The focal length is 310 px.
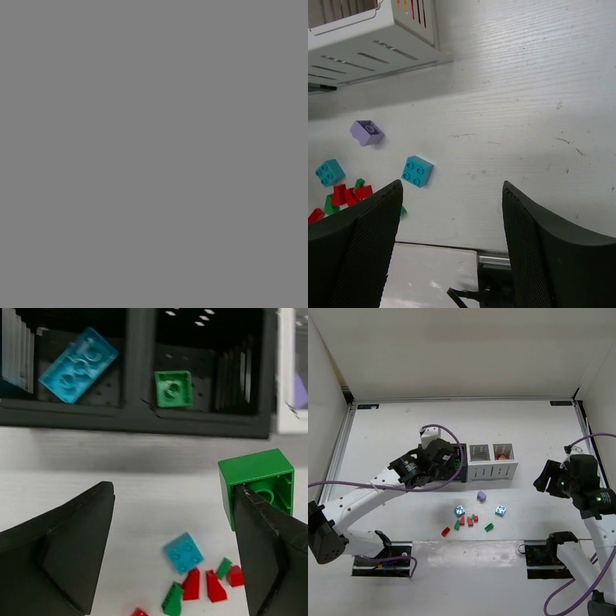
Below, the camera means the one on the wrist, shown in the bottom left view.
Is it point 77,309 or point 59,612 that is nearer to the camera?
point 59,612

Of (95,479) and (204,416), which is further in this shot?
(95,479)

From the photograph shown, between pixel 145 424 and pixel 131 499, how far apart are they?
151 mm

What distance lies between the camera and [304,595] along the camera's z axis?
59mm

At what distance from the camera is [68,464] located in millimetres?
318

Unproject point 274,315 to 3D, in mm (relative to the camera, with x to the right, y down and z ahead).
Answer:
(83, -101, 200)

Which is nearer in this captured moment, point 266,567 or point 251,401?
point 266,567

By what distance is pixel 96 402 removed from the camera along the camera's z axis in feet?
0.96

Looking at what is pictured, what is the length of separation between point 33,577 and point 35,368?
0.23m

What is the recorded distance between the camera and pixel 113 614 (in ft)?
1.11

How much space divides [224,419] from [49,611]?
0.15 m

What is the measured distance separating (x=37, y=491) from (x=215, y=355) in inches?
8.84

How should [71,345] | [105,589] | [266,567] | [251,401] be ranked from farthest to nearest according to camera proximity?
[105,589] > [71,345] > [251,401] > [266,567]

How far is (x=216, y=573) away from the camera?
13.74 inches

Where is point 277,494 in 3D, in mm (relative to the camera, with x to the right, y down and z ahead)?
(61, 16, 146)

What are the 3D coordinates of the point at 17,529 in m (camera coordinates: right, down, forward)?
(-0.039, 0.020, 0.093)

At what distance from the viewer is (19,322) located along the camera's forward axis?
8.75 inches

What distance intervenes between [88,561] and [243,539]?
0.199ft

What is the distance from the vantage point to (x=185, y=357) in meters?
0.30

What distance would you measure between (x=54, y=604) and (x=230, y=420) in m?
0.15

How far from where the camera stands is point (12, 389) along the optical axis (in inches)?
8.43

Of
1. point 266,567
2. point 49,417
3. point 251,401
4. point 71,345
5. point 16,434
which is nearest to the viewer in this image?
point 266,567

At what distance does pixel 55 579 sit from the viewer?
0.290ft
